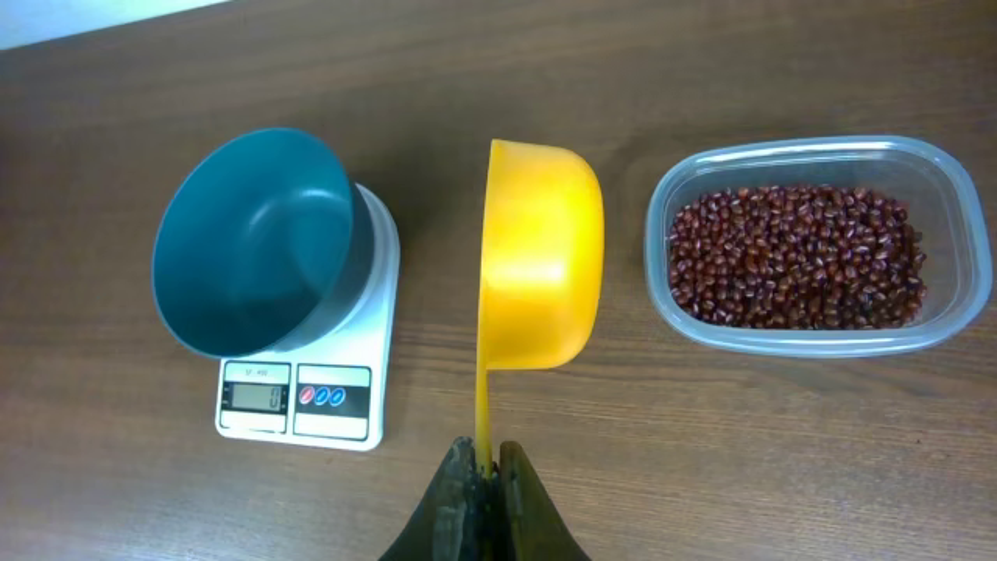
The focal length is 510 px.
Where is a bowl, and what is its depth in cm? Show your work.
Position in the image: (894, 164)
Endpoints: (812, 139), (822, 356)
Apparent span = sqrt((822 - 812)^2 + (356 - 139)^2) = 217 px
True span ≈ 12.1 cm
Distance from the camera = focal length * true span / apparent span = 510 * 12.1 / 217 = 28.4 cm
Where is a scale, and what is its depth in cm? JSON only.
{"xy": [302, 395], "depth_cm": 39.9}
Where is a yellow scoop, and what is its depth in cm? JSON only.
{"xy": [546, 259], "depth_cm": 10.8}
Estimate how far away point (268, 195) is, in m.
0.417
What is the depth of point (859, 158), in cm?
28.1
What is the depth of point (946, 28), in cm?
35.3
